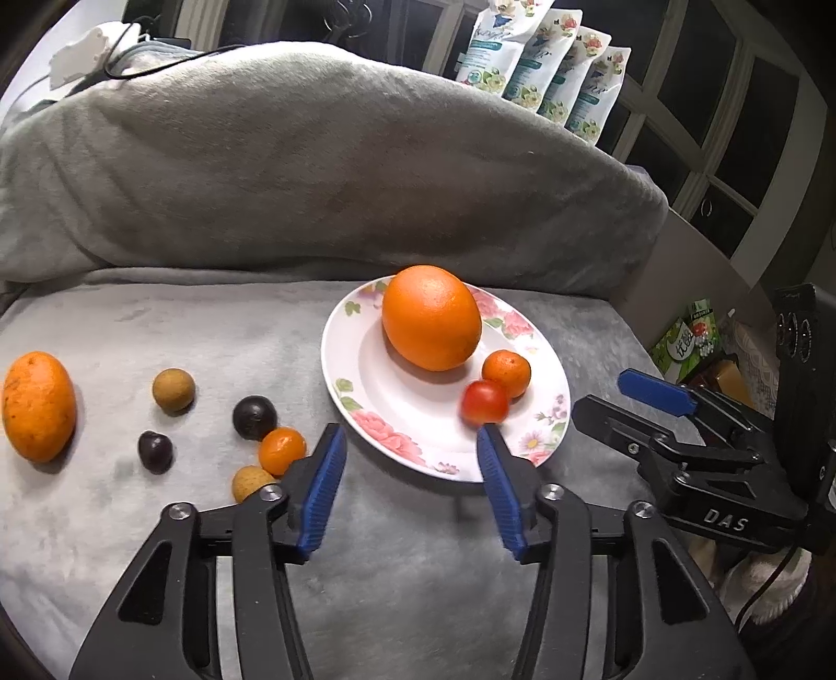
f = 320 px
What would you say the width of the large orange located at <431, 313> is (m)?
Approx. 0.072 metres
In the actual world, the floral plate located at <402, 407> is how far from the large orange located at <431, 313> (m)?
Approx. 0.064 metres
